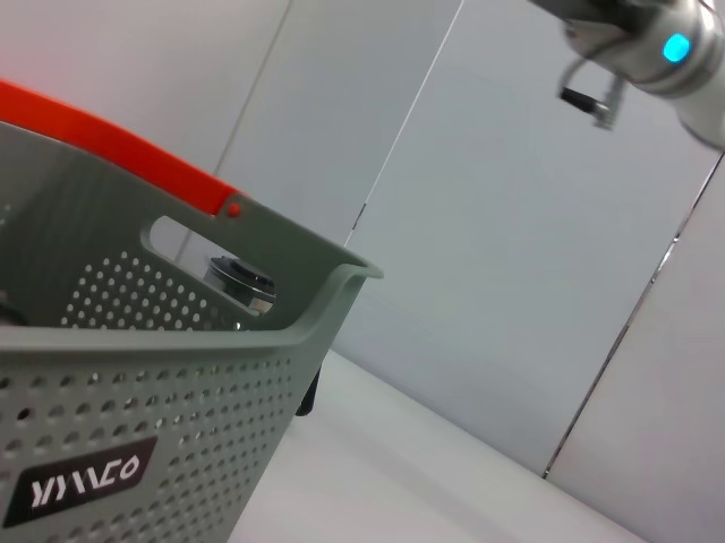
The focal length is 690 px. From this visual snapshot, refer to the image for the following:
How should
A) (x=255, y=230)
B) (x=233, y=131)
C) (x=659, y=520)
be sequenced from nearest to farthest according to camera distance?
(x=255, y=230), (x=233, y=131), (x=659, y=520)

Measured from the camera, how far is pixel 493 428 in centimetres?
90.3

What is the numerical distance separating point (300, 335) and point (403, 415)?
0.561 m

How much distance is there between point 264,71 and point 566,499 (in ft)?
1.951

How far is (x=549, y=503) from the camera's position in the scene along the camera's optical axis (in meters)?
0.781

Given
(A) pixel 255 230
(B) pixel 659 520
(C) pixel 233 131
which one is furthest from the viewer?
(B) pixel 659 520

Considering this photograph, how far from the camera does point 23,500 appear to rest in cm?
21.3

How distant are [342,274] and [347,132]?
2.095ft

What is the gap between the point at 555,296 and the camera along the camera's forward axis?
0.892 metres

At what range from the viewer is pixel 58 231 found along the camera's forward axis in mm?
465

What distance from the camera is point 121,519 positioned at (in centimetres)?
26.4

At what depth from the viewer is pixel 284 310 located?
0.414 metres

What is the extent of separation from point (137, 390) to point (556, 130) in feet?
2.585

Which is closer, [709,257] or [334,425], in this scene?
[334,425]

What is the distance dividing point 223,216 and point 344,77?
0.492 meters

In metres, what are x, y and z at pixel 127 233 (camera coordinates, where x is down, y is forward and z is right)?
(-0.029, 0.465, -0.153)

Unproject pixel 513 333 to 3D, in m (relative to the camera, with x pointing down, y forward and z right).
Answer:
(0.075, 0.906, 0.208)

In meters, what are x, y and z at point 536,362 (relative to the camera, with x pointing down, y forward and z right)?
(0.112, 0.892, 0.233)

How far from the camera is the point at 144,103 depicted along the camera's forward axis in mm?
537

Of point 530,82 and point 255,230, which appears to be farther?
point 530,82

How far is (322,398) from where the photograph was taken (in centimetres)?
76.1

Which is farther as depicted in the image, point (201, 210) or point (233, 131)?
point (233, 131)

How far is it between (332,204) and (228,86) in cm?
35.1
